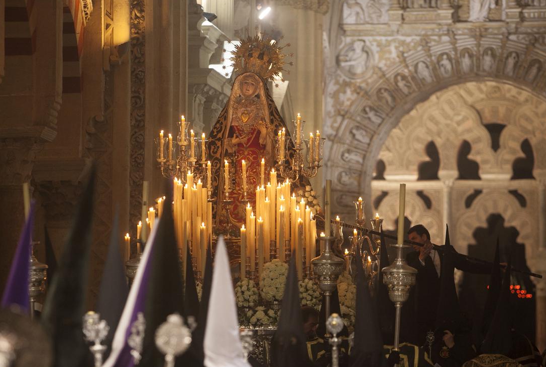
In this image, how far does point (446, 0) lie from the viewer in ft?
137

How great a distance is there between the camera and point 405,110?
137ft

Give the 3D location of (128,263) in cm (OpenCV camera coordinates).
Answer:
(-87, 48, 1174)

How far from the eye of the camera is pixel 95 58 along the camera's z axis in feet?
64.4

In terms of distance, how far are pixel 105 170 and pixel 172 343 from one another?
1463cm

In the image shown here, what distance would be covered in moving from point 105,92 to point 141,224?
6.50 meters

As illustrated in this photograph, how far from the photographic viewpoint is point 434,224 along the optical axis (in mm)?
44363

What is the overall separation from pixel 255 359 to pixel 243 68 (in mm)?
5236

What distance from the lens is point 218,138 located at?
1732 centimetres

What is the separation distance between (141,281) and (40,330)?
153 centimetres

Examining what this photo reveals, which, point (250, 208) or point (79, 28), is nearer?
point (250, 208)

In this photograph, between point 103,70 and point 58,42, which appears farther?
point 103,70

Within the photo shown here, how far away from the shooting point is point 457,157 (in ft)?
147

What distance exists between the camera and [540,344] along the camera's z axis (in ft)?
135

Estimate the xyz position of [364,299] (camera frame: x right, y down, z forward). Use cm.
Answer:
(42, 53, 903)

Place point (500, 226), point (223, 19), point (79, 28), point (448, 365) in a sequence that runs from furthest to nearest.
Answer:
point (500, 226)
point (223, 19)
point (79, 28)
point (448, 365)

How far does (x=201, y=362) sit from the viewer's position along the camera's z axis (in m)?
6.82

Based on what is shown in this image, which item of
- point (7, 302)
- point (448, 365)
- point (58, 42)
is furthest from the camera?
point (58, 42)

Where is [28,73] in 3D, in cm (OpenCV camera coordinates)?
(-204, -92, 1633)

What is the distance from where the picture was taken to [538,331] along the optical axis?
41805 millimetres

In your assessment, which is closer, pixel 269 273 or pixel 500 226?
pixel 269 273

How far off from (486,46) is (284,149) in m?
25.4

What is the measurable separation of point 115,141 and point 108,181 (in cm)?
42
